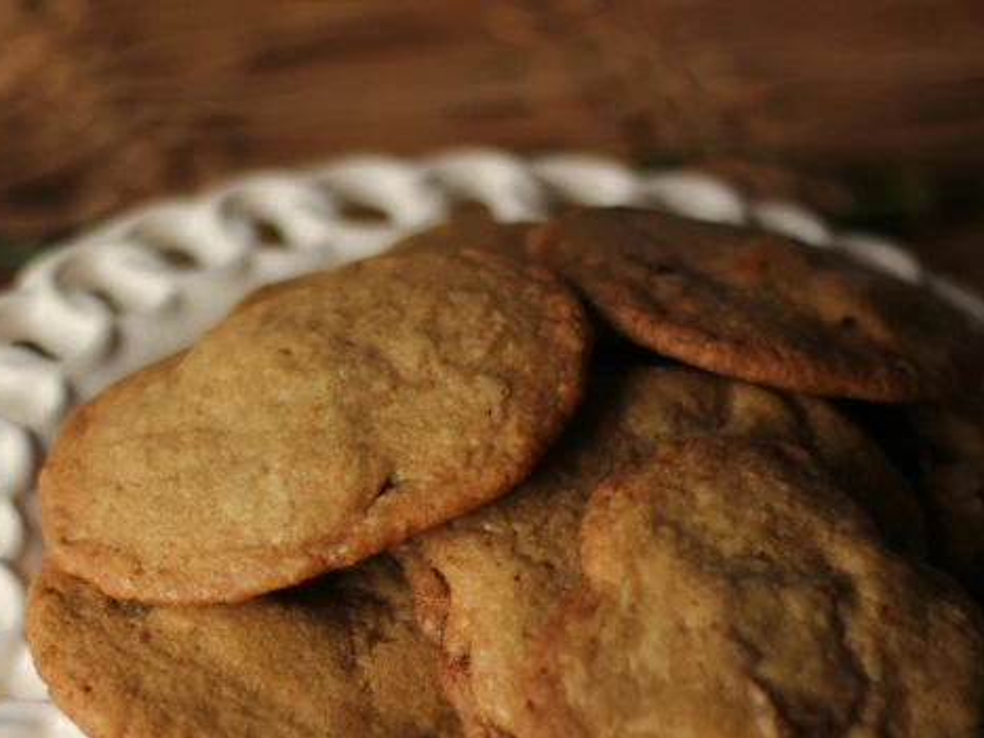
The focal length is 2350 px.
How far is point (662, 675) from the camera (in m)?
0.283
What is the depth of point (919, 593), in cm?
29.3
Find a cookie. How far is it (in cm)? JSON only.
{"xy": [317, 426], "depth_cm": 30.1}
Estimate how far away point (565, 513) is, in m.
0.306
